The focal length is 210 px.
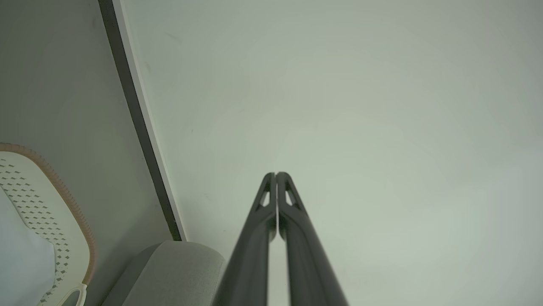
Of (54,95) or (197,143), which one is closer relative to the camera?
(54,95)

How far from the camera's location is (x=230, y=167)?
772 mm

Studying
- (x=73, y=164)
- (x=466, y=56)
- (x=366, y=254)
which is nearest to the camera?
(x=73, y=164)

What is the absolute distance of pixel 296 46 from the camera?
0.570 meters

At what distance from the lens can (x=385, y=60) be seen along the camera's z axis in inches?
22.68

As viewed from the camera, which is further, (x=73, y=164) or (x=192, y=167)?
(x=192, y=167)

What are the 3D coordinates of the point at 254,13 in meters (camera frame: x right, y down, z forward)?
(-0.045, -0.389, 0.537)

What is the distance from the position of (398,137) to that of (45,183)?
87.8 centimetres

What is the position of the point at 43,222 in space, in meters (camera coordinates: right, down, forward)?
(-0.418, 0.114, 0.355)

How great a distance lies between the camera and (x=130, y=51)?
1.915ft

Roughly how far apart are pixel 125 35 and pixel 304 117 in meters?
0.567

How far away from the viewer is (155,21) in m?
0.554

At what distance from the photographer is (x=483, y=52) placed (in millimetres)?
547

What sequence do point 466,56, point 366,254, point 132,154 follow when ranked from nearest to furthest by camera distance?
point 466,56 → point 132,154 → point 366,254

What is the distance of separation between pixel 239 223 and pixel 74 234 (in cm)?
59.9

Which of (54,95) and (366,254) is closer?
(54,95)

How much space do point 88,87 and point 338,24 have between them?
2.232 feet

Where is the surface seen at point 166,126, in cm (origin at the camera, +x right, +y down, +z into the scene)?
(-36.1, -11.7, 70.5)

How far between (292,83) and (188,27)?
0.324 m

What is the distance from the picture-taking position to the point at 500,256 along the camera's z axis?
911 mm

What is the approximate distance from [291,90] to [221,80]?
0.214 meters

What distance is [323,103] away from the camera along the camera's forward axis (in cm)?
64.5

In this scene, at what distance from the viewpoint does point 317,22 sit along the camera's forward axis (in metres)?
0.541
